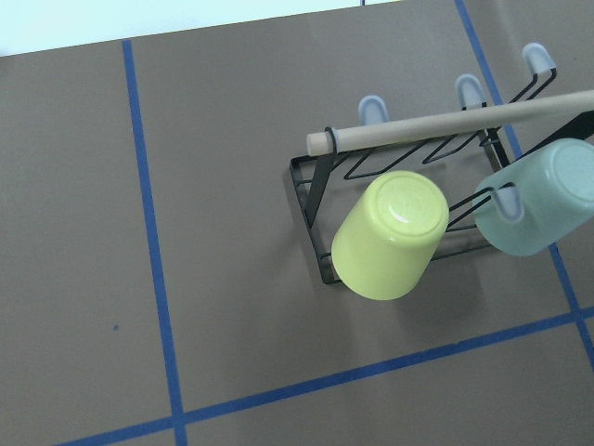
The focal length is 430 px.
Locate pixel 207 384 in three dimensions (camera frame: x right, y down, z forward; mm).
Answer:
(-82, 146, 395)

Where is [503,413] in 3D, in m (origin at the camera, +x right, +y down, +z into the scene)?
(0.197, 0.179, 0.409)

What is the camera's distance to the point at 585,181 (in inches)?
11.94

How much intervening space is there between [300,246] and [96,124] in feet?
0.820

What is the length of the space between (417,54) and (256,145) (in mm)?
224

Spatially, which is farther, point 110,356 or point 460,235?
point 460,235

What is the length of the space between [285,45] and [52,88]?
25.9 cm

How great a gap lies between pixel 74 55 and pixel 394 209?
1.332 feet

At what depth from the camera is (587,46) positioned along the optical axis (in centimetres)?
53.3

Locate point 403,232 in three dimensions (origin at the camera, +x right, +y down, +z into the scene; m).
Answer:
(0.068, 0.005, 0.274)

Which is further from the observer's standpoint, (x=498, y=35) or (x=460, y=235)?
(x=498, y=35)

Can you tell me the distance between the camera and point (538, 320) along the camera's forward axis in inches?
17.16

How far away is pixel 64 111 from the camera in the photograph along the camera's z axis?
454 millimetres

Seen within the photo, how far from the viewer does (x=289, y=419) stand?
0.393m

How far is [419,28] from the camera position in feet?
1.706

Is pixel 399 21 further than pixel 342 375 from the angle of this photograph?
Yes

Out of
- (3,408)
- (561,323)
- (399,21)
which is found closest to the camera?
(3,408)

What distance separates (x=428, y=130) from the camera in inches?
11.05

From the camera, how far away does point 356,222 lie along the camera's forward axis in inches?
11.72

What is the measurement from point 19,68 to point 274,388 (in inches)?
16.94

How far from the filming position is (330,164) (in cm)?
29.6

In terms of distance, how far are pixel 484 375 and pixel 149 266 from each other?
13.42 inches

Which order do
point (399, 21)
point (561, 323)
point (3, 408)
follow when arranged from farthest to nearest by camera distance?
point (399, 21)
point (561, 323)
point (3, 408)
